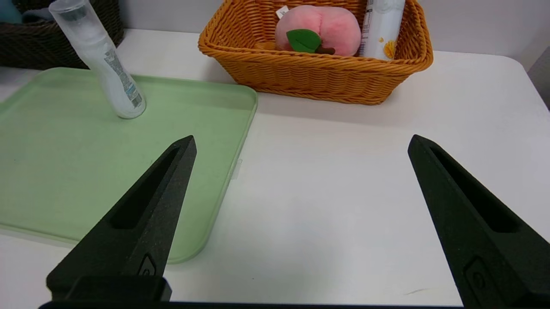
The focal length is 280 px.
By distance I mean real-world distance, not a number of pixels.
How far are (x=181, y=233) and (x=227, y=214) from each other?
0.164 ft

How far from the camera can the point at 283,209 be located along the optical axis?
0.301 m

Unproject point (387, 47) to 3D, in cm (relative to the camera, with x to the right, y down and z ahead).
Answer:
(14.9, -15.0, 37.7)

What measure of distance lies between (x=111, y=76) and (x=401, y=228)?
37.9cm

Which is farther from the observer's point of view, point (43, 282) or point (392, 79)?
point (392, 79)

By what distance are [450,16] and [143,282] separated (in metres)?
0.554

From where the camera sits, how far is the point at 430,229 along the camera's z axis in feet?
0.927

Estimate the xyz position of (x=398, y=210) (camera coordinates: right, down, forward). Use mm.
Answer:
(129, 56, 297)

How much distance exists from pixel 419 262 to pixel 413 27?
0.310 meters

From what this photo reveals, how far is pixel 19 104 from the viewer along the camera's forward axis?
42.1 centimetres

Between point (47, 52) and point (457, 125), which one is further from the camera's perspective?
point (47, 52)

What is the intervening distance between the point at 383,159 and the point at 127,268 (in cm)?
32.2

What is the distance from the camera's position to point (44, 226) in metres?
0.291

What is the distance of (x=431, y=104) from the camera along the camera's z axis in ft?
1.326

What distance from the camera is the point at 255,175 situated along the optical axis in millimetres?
330

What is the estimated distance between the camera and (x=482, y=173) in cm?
32.7

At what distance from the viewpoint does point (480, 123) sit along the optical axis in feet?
1.247

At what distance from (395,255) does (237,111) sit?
27.0 cm

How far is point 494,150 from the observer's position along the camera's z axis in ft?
1.145

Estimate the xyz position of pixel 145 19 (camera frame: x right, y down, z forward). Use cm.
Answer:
(-26.2, -27.6, 54.9)

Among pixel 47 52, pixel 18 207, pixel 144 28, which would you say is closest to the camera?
pixel 18 207

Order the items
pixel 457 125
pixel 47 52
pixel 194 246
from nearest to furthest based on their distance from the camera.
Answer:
pixel 194 246
pixel 457 125
pixel 47 52

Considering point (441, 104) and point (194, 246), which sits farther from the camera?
point (441, 104)
